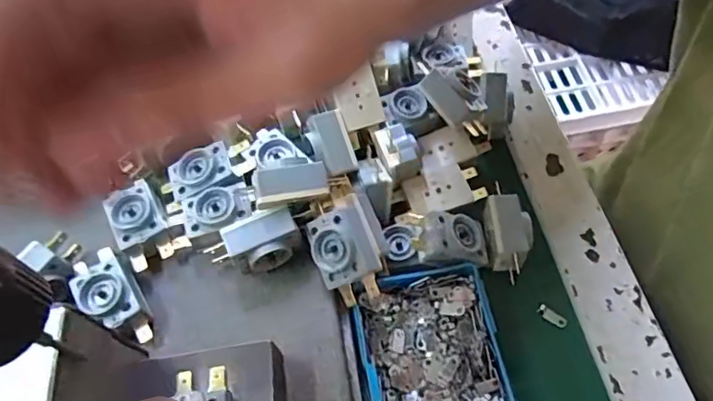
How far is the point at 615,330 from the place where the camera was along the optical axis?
292 mm

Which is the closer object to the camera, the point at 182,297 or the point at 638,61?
the point at 182,297

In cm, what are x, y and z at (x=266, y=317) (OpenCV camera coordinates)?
(-4.7, 6.1, 28.3)

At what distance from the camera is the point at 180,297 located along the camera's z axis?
29.2 cm

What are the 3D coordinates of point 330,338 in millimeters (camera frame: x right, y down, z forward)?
(-13, 70, 273)

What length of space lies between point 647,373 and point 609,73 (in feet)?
1.593

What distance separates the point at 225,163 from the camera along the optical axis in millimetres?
307

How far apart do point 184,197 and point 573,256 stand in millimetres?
228

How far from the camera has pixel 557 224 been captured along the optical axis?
329 millimetres

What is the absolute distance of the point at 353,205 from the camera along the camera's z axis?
11.31 inches

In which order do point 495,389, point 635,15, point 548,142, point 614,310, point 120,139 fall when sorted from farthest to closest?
point 635,15 > point 548,142 > point 614,310 > point 495,389 > point 120,139

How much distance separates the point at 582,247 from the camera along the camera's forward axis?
31.9 centimetres

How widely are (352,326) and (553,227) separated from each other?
140 millimetres

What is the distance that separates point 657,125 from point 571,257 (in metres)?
0.114

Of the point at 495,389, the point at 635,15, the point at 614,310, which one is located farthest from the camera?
the point at 635,15

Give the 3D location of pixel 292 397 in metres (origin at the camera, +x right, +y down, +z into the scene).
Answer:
(-0.031, 0.096, 0.261)

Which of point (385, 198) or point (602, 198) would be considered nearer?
point (385, 198)

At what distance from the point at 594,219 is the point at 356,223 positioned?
0.500 ft

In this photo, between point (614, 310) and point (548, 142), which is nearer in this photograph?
point (614, 310)

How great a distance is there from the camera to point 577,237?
1.057 feet

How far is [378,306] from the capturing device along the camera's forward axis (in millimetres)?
295

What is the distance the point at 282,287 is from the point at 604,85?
1.766 feet

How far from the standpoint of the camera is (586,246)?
1.046 ft
